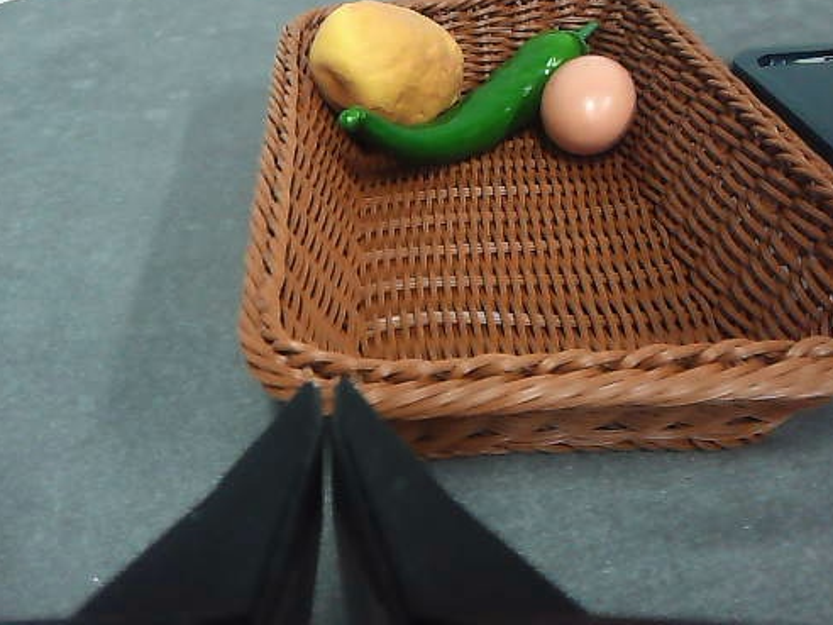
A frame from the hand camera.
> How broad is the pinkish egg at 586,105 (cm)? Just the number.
4.3
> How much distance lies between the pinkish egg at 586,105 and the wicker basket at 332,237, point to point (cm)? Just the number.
14.0
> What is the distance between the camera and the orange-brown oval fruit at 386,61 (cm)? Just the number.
34.5
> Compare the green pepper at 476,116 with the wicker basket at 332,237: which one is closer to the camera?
wicker basket
